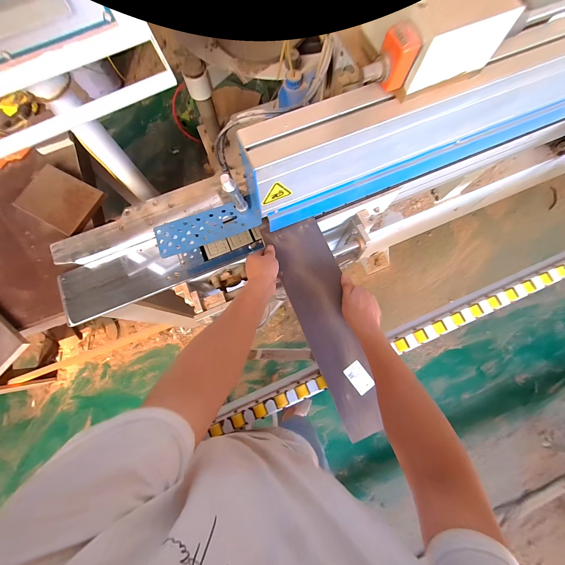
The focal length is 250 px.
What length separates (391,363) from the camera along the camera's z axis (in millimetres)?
422

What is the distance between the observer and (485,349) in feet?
4.481

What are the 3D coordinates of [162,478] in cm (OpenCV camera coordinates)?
(-10.9, 17.8, 22.3)

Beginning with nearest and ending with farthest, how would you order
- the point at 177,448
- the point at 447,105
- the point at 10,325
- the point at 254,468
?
the point at 177,448, the point at 254,468, the point at 447,105, the point at 10,325

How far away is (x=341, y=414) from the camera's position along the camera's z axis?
51.6 cm

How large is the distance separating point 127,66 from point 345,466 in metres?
2.955

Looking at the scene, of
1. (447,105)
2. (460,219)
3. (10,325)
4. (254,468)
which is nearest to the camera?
(254,468)

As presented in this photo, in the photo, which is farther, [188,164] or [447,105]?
[188,164]

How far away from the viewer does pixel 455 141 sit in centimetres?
56.7

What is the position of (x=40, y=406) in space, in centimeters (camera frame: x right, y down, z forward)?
(-128.4, 65.6, 130.6)

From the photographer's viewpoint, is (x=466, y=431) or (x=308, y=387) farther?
(x=466, y=431)

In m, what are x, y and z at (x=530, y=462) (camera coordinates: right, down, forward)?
(1.239, 0.898, 1.231)

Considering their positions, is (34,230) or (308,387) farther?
(34,230)

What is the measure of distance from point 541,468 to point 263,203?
1.848 metres

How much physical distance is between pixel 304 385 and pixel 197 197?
1.744 ft

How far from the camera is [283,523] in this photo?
0.818 ft

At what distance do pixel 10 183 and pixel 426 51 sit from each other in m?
1.016

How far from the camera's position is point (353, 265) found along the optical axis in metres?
1.458

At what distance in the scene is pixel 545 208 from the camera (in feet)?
5.405

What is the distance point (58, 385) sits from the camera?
133.0 cm

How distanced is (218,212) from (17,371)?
152.0cm

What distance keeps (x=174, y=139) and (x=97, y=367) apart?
1.530 meters

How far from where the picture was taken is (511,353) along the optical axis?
1351mm
